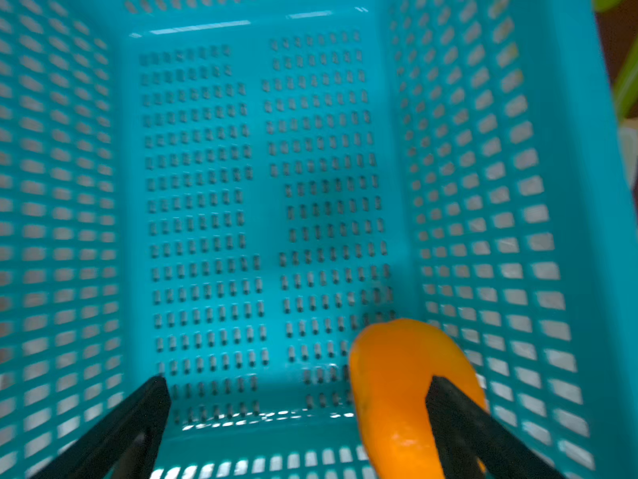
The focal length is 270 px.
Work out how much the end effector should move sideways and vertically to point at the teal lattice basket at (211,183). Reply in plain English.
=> The move is 64 millimeters left and 34 millimeters up.
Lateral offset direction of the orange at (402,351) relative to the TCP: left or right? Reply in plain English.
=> Right, that's it.
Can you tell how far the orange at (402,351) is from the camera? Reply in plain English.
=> 133 millimeters from the camera.
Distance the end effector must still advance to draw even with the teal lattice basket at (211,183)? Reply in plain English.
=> Approximately 129 millimeters.
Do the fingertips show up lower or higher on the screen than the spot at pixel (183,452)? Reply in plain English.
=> In the 2D image, the fingertips appear higher than the spot at pixel (183,452).
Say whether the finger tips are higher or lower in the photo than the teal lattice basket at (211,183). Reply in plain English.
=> In the photo, the finger tips appear lower than the teal lattice basket at (211,183).
